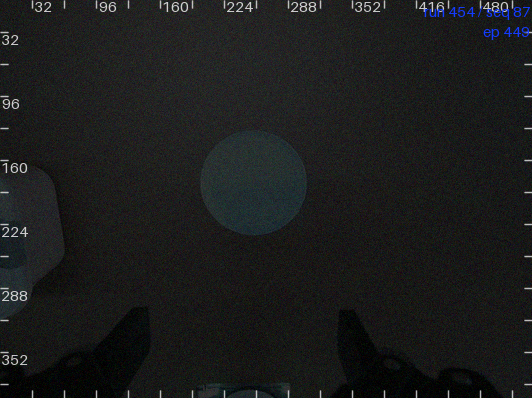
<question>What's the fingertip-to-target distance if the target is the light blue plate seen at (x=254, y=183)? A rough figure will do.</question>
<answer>I'd put it at 42 cm.</answer>
